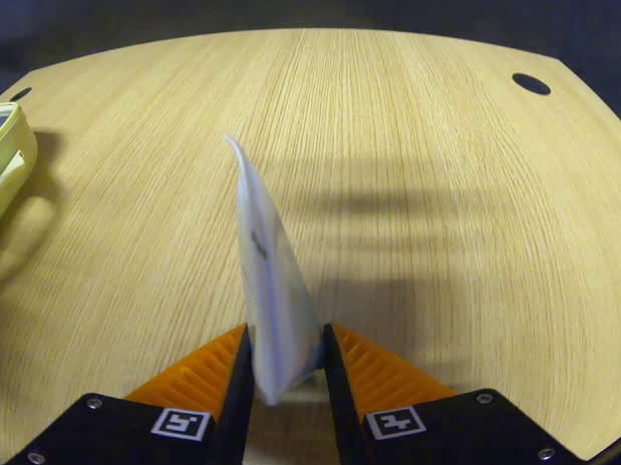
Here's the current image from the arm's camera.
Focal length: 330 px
the wooden table at pixel (422, 203) depth (centimeters) = 20.4
nearer of the spot at pixel (314, 36) and the spot at pixel (242, 134) = spot at pixel (242, 134)
distance to the spot at pixel (337, 54) minus distance to the spot at pixel (529, 237) (centimeters) = 14.2
estimated depth of the spot at pixel (64, 396) (centimeters) = 13.0
